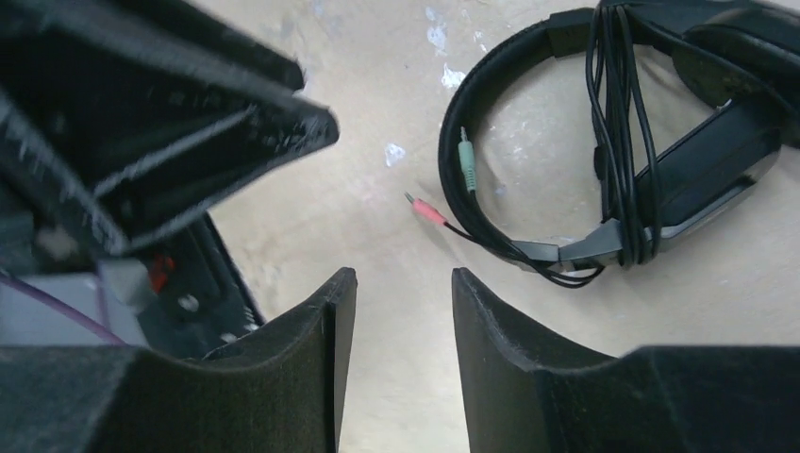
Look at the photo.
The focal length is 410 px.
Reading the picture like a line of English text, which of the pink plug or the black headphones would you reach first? The pink plug.
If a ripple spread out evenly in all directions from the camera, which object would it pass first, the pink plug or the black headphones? The black headphones.
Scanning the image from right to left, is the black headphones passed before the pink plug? Yes.
